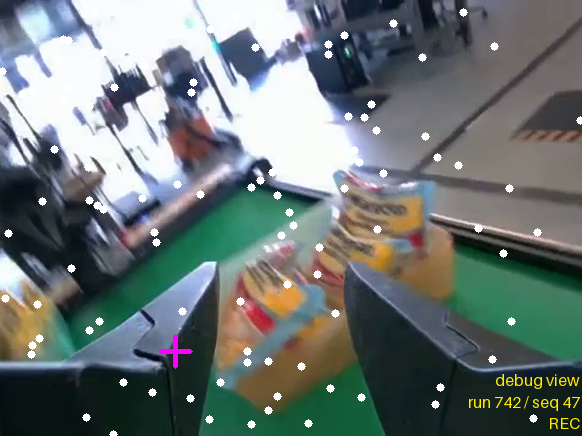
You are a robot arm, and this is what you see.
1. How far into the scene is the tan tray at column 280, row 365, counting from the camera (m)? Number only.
0.38
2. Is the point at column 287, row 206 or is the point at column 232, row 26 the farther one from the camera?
point at column 232, row 26
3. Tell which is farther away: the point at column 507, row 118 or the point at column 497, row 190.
point at column 507, row 118
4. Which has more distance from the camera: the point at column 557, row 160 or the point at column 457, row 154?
point at column 457, row 154
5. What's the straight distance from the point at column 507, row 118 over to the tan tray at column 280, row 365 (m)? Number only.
2.64
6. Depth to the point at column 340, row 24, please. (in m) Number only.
4.07
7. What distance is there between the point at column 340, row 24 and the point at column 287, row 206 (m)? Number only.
3.85
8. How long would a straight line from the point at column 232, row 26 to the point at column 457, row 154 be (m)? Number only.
2.99
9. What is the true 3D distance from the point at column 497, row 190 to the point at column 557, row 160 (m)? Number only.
0.32
